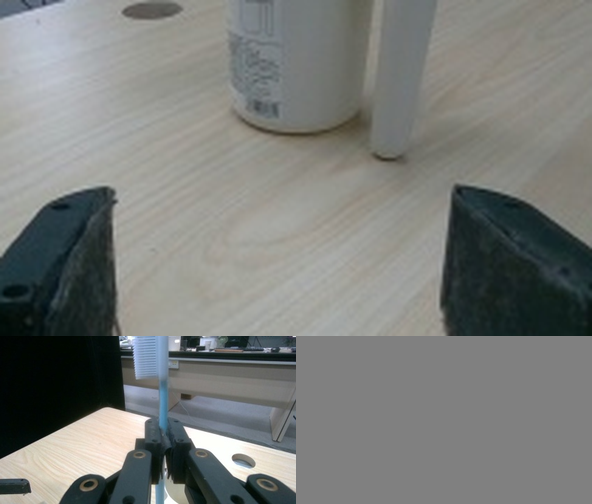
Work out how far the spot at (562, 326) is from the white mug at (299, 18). 21.8 centimeters
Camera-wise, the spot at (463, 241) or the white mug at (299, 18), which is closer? the spot at (463, 241)
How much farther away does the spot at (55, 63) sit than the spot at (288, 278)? 16.5 centimeters
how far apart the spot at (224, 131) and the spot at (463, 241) 22.6 centimeters
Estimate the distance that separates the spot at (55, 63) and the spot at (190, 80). 9.5 centimeters
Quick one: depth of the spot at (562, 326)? 7.5 centimeters
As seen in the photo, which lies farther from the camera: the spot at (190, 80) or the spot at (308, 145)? the spot at (190, 80)
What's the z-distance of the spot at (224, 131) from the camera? 31.2 centimeters
